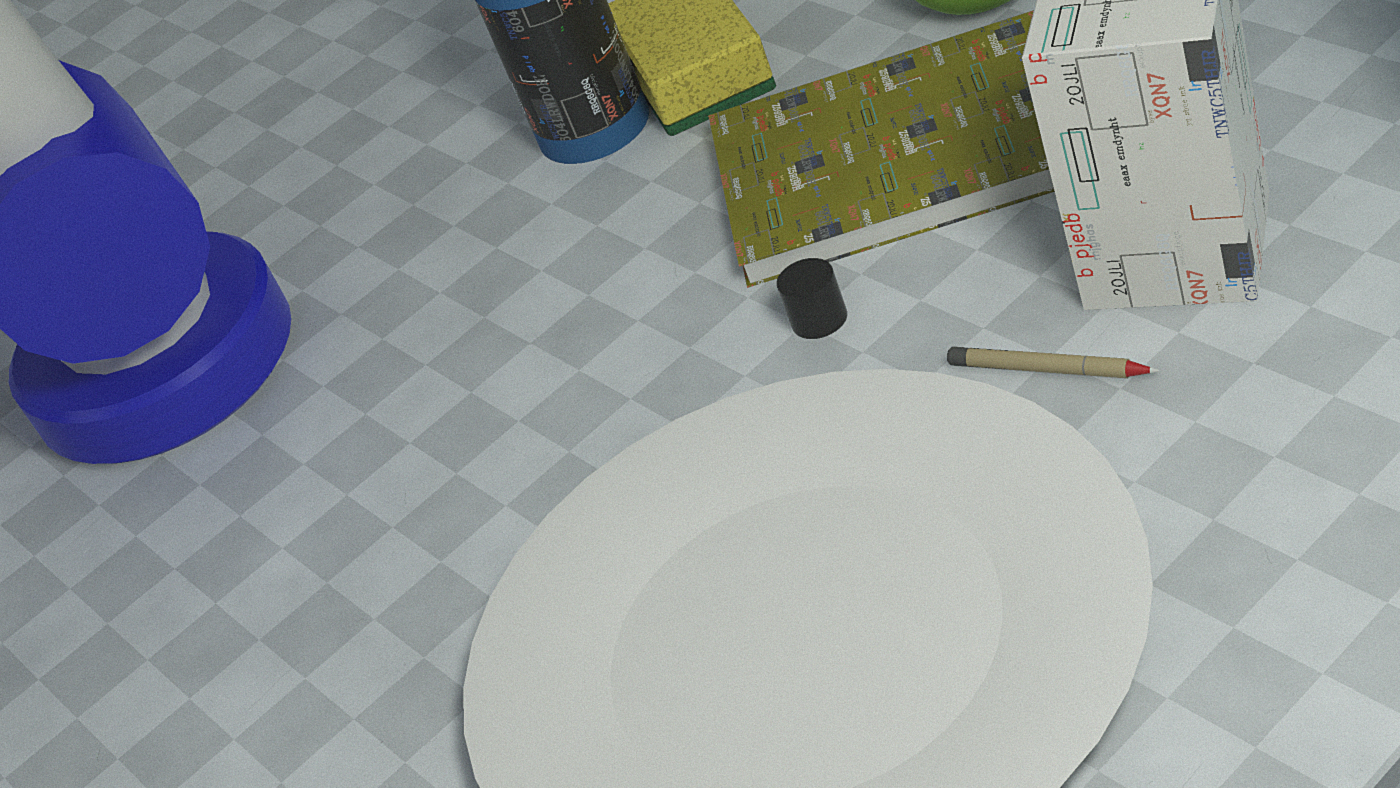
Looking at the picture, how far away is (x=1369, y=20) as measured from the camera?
3.152 ft

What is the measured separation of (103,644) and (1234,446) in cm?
47.6

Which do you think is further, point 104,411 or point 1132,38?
point 104,411

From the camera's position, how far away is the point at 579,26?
1.022 meters

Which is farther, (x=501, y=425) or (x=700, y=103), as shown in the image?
(x=700, y=103)

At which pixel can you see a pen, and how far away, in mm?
[1046, 362], 853 mm

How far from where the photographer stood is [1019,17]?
1.021 metres

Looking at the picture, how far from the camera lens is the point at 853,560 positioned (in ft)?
2.660

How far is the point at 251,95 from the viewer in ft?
4.004

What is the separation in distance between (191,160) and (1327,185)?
621 mm

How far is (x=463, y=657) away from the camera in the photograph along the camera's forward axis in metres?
0.842

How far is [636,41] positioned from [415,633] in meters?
0.356

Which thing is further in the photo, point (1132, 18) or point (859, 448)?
point (859, 448)

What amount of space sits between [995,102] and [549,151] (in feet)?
0.760

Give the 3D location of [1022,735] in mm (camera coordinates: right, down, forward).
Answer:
(108, 115, 719)

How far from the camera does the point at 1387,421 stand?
78.6 cm

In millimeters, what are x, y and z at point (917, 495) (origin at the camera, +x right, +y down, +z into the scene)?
(84, 39, 825)

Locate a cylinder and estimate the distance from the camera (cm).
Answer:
[812, 298], 90.2 cm

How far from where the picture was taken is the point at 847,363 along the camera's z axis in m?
0.899
